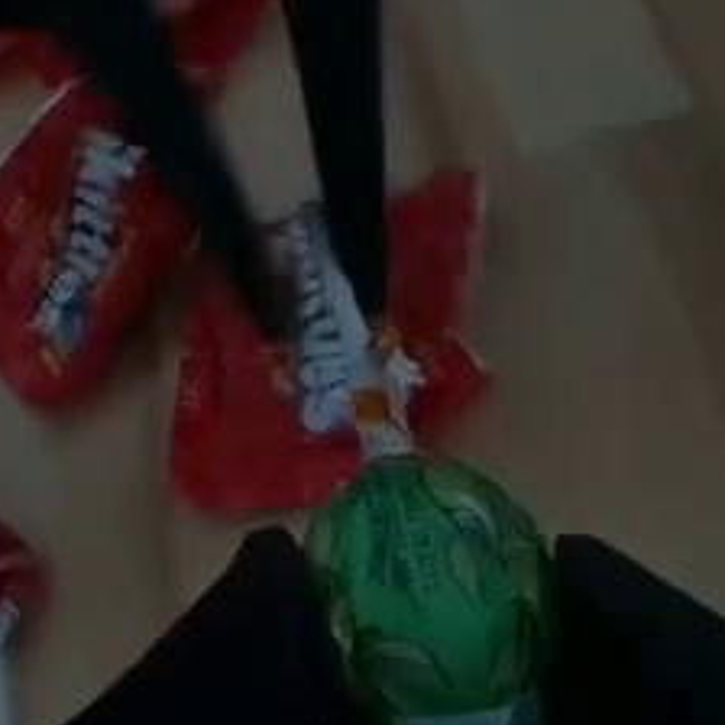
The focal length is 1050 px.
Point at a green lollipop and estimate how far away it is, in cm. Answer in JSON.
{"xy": [428, 548], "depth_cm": 9.4}
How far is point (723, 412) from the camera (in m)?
0.204
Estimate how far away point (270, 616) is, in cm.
8.3
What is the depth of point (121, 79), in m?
0.137
